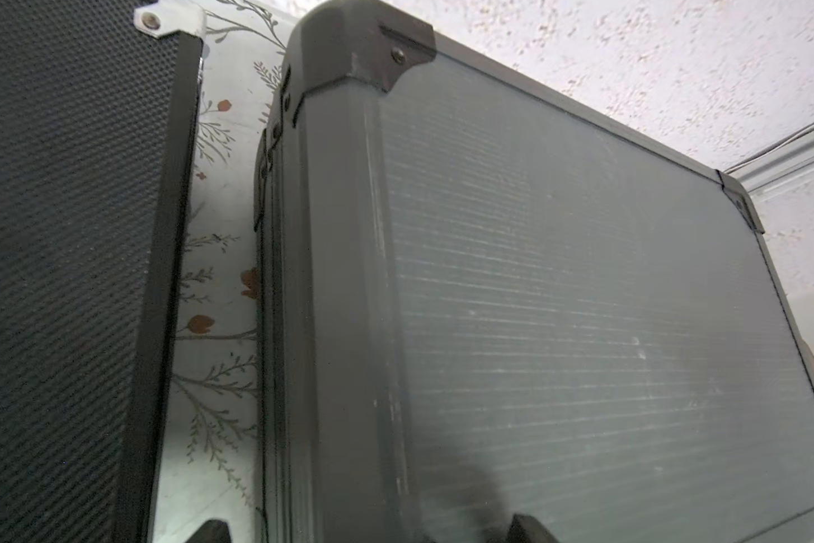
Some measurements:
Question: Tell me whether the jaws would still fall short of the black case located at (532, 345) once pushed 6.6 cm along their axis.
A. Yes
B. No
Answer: B

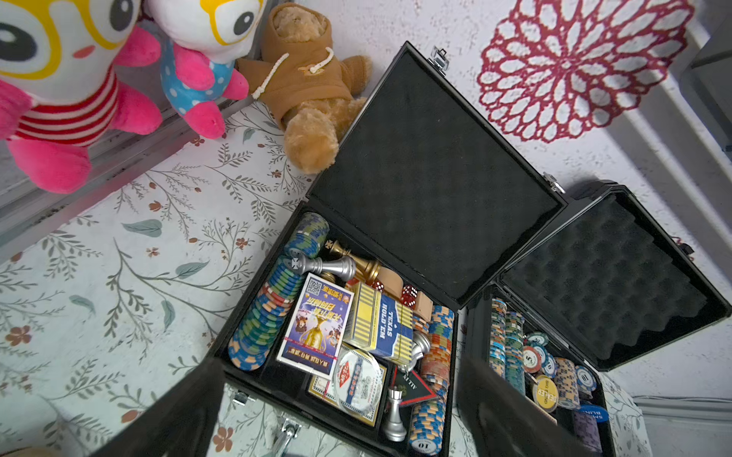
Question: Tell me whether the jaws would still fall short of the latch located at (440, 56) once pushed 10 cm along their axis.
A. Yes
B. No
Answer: A

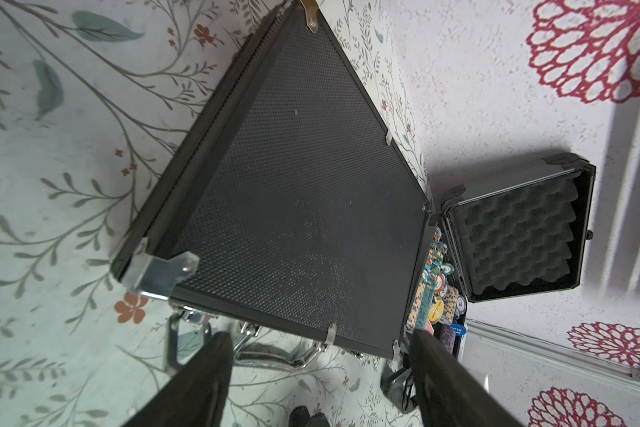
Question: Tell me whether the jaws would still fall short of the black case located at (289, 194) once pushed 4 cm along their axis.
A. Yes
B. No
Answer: A

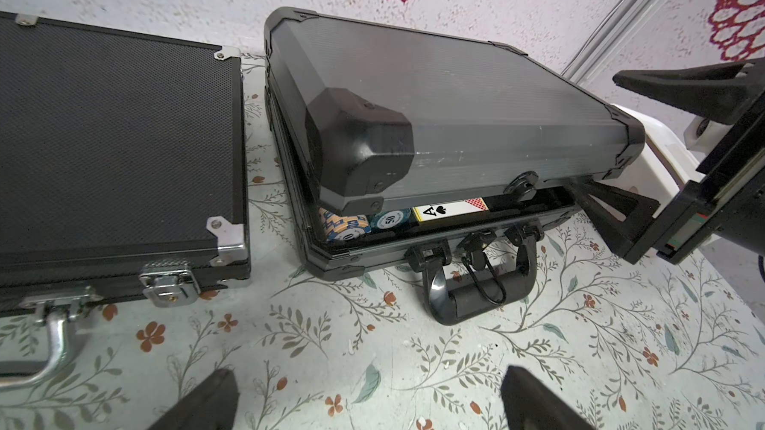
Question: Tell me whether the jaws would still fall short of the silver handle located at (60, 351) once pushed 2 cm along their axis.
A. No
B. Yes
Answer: B

